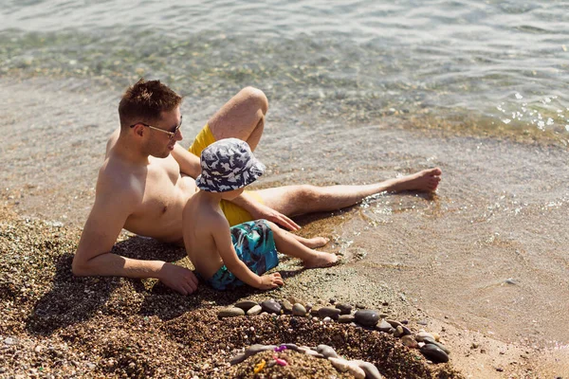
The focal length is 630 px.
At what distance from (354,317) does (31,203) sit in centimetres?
395

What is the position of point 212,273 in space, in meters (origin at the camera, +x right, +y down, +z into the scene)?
(-0.53, 0.63, 4.69)

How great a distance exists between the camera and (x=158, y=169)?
4984 millimetres

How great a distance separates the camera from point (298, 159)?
7266 millimetres

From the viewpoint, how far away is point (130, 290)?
451cm

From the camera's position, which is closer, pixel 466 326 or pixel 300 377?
pixel 300 377

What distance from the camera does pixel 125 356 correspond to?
384cm

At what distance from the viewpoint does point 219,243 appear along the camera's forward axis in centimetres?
446

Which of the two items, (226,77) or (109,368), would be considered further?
(226,77)

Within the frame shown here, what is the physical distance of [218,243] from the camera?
447 centimetres

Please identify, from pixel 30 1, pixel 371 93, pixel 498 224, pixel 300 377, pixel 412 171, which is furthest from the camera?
pixel 30 1

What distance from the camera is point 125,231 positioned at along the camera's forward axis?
19.1 ft

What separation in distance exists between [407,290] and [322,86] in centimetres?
513

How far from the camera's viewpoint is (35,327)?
4215 millimetres

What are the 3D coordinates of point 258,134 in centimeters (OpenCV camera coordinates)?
(-25, -53, 604)

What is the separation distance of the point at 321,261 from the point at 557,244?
1988 mm

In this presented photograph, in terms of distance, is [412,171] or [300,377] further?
[412,171]

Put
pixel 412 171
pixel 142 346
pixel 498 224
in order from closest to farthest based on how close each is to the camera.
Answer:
pixel 142 346
pixel 498 224
pixel 412 171

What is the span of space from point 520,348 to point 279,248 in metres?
1.87

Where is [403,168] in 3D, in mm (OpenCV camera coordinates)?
(1310, -235, 6922)

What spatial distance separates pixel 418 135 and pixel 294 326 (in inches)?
167

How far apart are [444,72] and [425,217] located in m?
4.15

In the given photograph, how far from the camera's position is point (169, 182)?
5078mm
